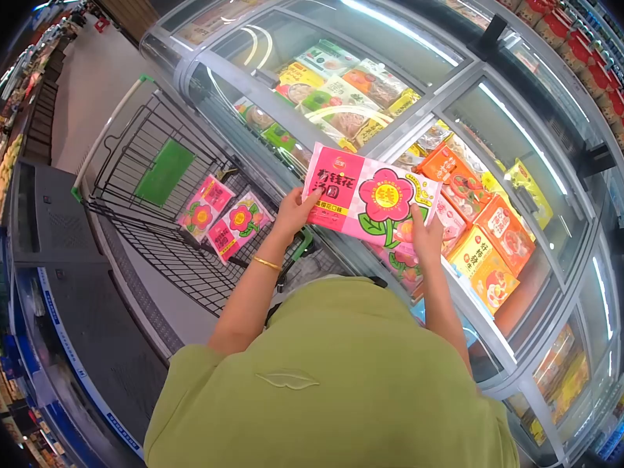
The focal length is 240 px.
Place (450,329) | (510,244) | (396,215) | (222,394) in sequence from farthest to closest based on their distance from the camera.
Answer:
1. (510,244)
2. (396,215)
3. (450,329)
4. (222,394)

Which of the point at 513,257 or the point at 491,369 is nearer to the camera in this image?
the point at 491,369

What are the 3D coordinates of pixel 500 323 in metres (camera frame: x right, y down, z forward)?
(0.637, 0.304, 0.580)

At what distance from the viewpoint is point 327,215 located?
0.48 metres

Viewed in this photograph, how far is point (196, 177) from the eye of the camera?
37.91 inches

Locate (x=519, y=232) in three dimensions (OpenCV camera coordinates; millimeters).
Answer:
(759, -11, 631)

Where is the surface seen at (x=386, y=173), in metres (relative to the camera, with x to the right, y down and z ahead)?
(0.148, -0.122, 0.454)

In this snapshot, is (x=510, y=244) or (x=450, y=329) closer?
(x=450, y=329)

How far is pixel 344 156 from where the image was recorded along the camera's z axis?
467 mm

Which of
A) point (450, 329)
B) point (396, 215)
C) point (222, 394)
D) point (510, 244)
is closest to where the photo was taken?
point (222, 394)

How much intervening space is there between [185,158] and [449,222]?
103.6 centimetres

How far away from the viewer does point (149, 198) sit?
824 millimetres

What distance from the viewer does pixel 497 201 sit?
25.96 inches

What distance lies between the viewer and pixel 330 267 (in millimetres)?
1392

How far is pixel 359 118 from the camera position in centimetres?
78.1

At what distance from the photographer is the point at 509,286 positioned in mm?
596

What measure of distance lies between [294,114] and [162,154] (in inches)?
23.81

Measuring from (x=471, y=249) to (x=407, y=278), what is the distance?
0.24 meters

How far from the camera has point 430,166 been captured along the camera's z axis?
2.357 ft

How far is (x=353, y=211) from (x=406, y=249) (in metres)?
0.13

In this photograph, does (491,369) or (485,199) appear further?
(485,199)

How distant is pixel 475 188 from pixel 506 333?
51.7 centimetres

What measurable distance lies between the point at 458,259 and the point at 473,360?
34.6 centimetres
